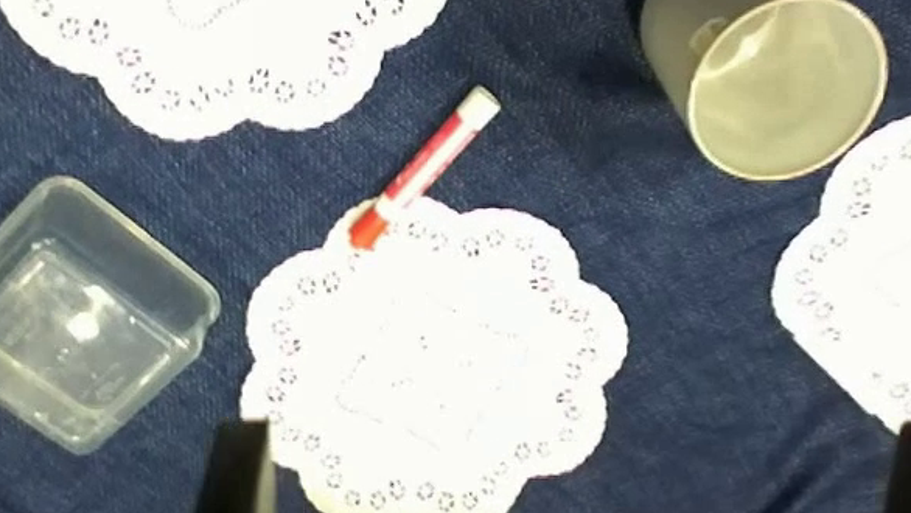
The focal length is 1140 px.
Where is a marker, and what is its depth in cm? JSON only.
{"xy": [418, 168], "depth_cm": 64.9}
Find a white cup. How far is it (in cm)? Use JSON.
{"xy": [706, 14], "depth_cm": 53.5}
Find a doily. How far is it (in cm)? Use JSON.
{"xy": [434, 376], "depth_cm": 73.9}
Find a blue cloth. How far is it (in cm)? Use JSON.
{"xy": [697, 268], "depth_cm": 71.9}
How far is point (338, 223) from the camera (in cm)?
67.5
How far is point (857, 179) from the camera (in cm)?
70.1
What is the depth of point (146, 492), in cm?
77.3
